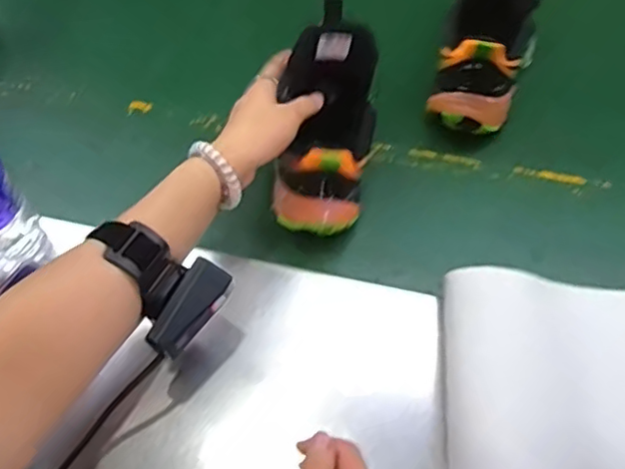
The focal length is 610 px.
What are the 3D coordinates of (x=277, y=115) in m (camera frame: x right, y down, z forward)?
(-0.029, -0.097, 0.491)

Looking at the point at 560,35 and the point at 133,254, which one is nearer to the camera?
the point at 133,254

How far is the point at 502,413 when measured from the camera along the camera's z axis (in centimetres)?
43.9

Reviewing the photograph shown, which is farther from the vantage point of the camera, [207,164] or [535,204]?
[535,204]

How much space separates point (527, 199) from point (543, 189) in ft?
0.068

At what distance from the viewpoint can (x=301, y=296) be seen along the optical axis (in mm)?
517

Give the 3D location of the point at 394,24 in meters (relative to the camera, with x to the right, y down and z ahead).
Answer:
(0.146, -0.377, 1.091)

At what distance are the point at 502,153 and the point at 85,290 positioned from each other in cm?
43.9

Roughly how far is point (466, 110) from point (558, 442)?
1.020 ft

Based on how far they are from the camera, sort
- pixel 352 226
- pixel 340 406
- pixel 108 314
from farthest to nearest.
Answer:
pixel 352 226, pixel 340 406, pixel 108 314

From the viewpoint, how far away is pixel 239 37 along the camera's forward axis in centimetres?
102.7

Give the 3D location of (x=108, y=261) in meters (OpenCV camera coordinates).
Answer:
(-0.137, 0.018, 0.400)

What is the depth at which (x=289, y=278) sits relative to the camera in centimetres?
51.9

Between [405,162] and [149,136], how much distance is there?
0.897 feet

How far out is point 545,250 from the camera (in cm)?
58.7

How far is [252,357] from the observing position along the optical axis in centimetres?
50.1

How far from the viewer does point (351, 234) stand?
1.911ft

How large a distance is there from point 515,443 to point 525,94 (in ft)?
1.282

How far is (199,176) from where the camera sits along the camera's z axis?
1.484ft

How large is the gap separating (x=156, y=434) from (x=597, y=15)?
67.9 cm

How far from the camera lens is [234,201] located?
472 mm

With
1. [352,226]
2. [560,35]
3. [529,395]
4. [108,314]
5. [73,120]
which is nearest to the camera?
[108,314]

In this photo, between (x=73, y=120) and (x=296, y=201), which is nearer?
(x=296, y=201)
